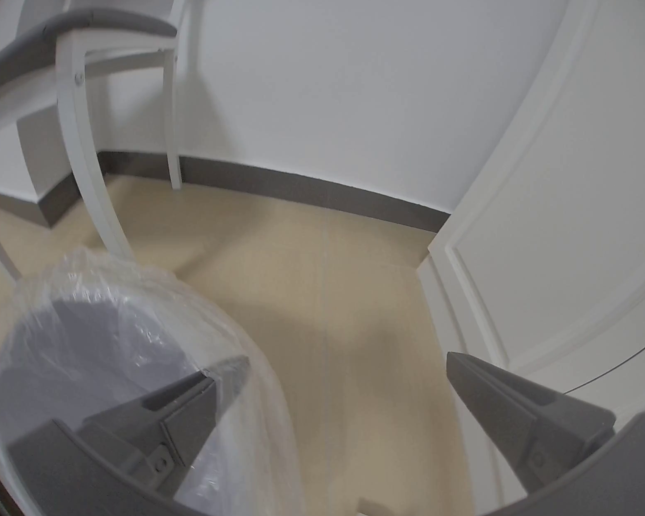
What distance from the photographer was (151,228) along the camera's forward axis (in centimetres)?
45.4

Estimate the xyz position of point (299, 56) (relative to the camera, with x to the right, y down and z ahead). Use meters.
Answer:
(-0.062, -0.445, 0.365)

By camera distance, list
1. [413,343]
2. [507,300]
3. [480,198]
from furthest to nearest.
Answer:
[413,343]
[480,198]
[507,300]

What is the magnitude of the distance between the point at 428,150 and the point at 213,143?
60.3 cm

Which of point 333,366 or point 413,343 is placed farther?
point 413,343

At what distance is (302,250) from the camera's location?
530 mm

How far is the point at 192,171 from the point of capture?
0.566 metres

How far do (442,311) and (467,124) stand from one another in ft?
1.672

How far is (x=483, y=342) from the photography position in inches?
11.42

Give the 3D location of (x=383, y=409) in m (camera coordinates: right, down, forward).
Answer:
(0.101, 0.265, 0.317)

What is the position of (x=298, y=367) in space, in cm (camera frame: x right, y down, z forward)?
(-4.4, 18.7, 34.5)

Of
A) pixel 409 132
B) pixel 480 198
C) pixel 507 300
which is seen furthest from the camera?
pixel 409 132

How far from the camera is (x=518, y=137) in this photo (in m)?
0.247

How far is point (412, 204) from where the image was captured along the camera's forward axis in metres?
0.654

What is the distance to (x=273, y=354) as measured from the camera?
1.157 feet

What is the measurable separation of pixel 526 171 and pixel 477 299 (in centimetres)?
24.1

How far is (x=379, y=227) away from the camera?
675mm

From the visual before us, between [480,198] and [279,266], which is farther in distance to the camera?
[279,266]

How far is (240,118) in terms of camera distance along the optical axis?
47.2 centimetres

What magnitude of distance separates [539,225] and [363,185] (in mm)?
475

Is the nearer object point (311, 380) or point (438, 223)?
point (311, 380)

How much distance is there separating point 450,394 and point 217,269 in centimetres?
54.9

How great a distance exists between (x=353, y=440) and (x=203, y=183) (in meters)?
0.734
